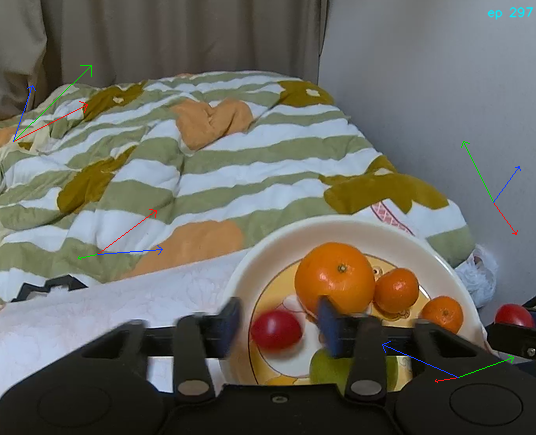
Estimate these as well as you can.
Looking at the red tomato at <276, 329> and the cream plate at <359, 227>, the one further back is the cream plate.
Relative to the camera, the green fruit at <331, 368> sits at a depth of 5.6 inches.
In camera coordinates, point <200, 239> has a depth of 17.2 inches.
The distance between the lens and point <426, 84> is 25.9 inches.
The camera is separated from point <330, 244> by 8.1 inches.
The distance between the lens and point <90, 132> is 27.5 inches.
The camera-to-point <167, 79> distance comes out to 38.1 inches.
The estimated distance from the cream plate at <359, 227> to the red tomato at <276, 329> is 4.7 inches.
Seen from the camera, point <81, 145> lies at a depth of 26.1 inches.
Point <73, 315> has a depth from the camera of 7.8 inches.
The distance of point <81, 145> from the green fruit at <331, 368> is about 31.6 inches.
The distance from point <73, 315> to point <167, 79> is 39.2 inches.
